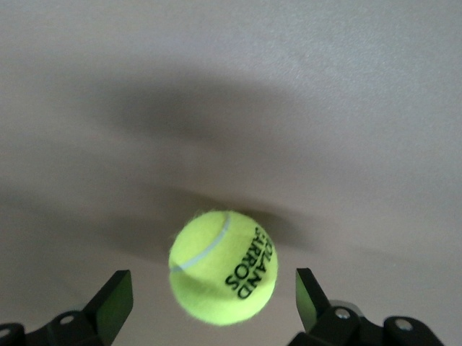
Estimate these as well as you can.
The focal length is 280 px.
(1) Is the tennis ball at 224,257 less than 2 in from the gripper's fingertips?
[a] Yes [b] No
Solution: a
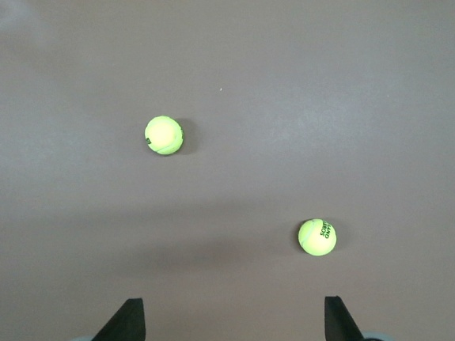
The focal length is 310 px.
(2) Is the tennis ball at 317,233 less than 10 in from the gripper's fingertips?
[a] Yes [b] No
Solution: b
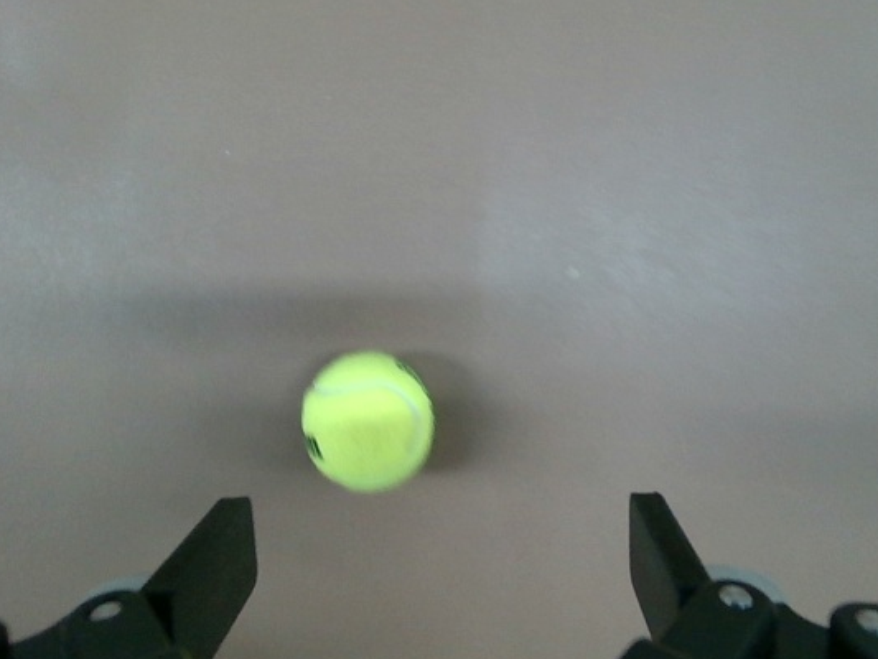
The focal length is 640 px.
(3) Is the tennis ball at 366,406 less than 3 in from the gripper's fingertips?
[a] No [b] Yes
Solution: a
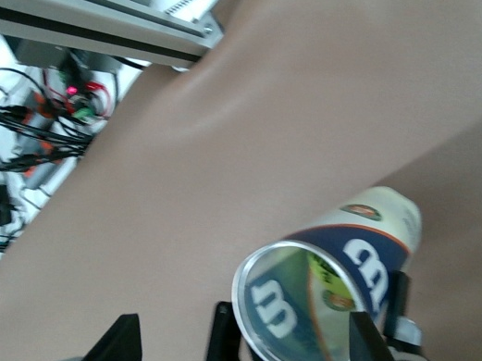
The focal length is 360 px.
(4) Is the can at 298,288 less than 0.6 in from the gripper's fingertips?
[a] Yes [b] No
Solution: b
